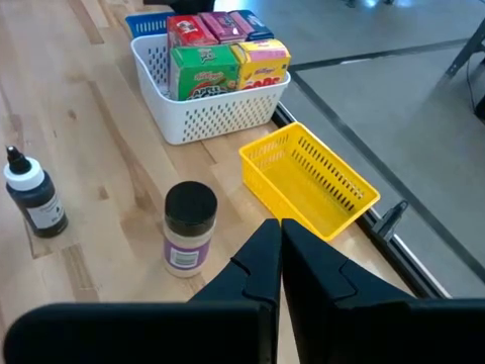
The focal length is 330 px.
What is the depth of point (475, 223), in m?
1.672
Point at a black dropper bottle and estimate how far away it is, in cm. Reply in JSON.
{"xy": [29, 183], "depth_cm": 27.9}
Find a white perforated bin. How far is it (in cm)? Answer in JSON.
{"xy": [198, 119], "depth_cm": 42.5}
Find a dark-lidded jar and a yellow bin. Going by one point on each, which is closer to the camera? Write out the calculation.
Dark-lidded jar: pixel (191, 200), depth ≈ 28.1 cm
Yellow bin: pixel (312, 191), depth ≈ 45.5 cm
Depths: 28.1 < 45.5
Answer: dark-lidded jar
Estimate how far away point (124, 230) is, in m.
0.368
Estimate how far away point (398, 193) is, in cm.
169.1
